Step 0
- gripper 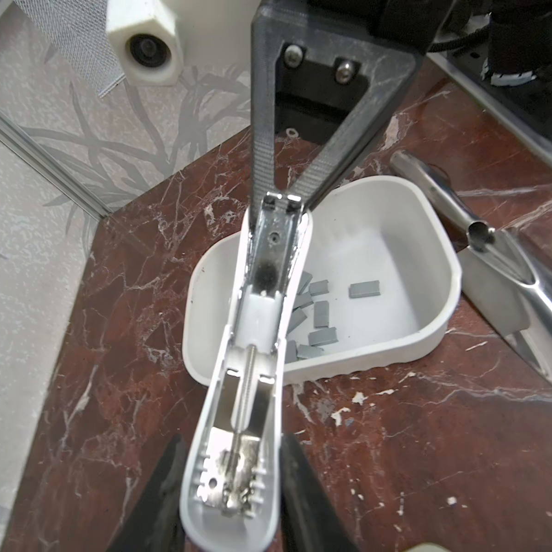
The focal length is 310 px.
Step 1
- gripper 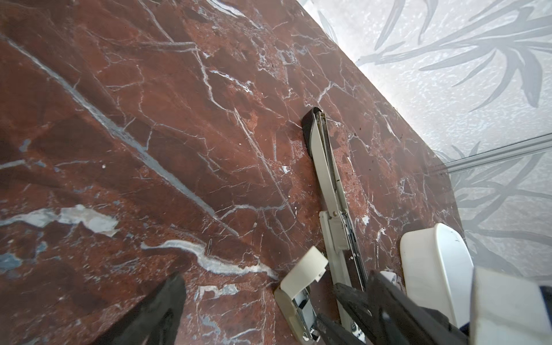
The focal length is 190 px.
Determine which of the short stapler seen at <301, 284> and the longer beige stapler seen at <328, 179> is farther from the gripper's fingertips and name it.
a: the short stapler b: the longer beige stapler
b: the longer beige stapler
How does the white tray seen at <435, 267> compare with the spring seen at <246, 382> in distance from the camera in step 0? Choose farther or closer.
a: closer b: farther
b: farther
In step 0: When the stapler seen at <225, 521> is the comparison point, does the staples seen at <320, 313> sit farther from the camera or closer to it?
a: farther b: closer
a: farther
